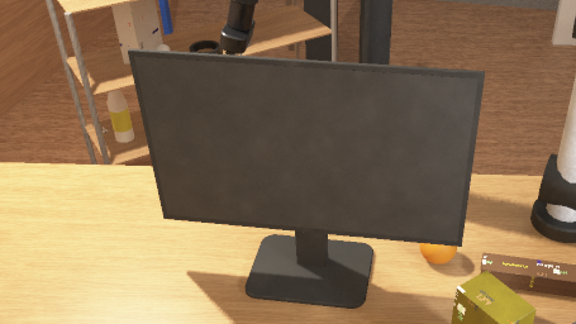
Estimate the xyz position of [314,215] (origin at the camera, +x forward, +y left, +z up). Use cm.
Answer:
(118.1, -4.7, -9.4)

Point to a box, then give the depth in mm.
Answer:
[489, 322], 941 mm

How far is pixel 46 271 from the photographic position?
1.311 m

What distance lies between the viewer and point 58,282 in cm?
128.3

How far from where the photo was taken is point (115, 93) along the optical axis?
2.224m

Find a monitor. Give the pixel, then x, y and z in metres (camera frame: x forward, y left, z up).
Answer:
(310, 158), at (1.114, -0.038, 0.005)

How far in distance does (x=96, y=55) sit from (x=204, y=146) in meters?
1.271

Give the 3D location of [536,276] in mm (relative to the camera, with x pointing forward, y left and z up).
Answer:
(1166, -439, -202)

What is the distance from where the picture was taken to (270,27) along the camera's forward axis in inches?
94.81

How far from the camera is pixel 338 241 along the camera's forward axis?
1.317 meters

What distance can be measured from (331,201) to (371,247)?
0.630 ft

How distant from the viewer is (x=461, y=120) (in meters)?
1.014

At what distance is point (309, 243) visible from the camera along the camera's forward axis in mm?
1235

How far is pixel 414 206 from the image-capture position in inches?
44.26
